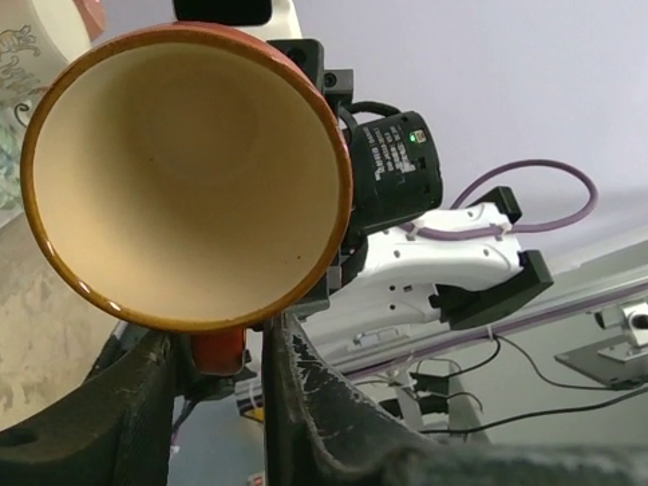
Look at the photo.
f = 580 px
If someone accidentally deleted half the image and the orange mug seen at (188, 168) vanished, which half went, right or left?
(A) right
(B) left
(B) left
If a hook dragged the orange mug horizontally until it lined up with the picture's centre, would it move left or right?
(A) left
(B) right
(B) right
